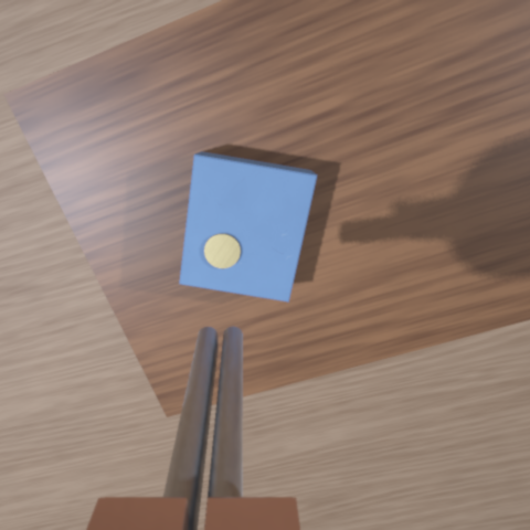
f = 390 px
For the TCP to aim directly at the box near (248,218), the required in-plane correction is 1.2 cm right and 2.8 cm up.
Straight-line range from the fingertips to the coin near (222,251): 8.7 cm.
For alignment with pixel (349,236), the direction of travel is right.
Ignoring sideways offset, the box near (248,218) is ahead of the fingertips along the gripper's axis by 8.9 cm.
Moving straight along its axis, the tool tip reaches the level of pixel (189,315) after 11.9 cm.
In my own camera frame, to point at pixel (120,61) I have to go up.
